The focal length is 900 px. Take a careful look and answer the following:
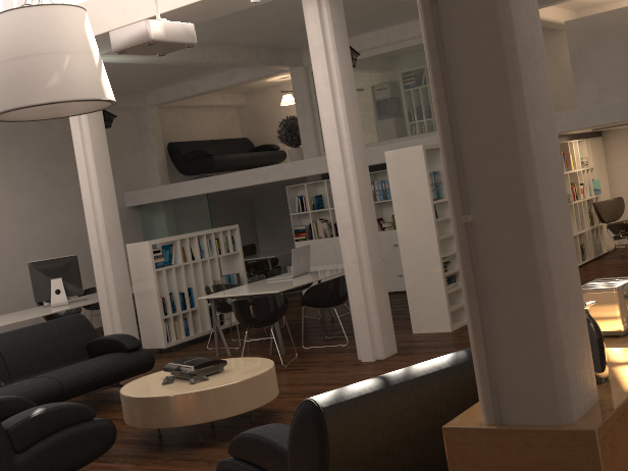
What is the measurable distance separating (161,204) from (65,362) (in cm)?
992

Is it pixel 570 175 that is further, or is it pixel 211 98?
pixel 211 98

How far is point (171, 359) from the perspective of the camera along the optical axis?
47.6 feet

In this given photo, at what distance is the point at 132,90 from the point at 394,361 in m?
12.2

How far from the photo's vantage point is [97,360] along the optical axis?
456 inches

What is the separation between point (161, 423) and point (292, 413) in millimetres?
1506

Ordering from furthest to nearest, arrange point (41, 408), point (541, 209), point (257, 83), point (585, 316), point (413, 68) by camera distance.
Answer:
point (257, 83) → point (413, 68) → point (41, 408) → point (585, 316) → point (541, 209)

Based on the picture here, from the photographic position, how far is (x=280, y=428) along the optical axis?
19.1 feet

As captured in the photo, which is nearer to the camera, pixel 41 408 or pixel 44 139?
pixel 41 408

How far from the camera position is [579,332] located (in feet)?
12.8

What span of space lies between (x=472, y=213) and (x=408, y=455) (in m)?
2.16

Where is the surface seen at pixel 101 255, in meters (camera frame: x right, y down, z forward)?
(-3.38, 0.31, 14.38)

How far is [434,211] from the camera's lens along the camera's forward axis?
12935mm

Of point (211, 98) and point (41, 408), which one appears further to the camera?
point (211, 98)

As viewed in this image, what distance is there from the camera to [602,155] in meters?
19.7

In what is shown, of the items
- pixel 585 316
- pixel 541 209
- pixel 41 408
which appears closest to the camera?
pixel 541 209

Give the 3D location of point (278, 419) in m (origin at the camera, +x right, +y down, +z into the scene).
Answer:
(-0.37, 1.91, 9.47)

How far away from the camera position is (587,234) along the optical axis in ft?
61.0

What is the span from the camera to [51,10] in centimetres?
972

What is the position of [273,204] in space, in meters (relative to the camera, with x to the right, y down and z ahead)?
(-1.13, -0.87, 25.27)

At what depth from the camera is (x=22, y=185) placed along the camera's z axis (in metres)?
19.3

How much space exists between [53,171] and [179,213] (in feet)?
9.99

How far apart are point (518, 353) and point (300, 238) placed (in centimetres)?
1569
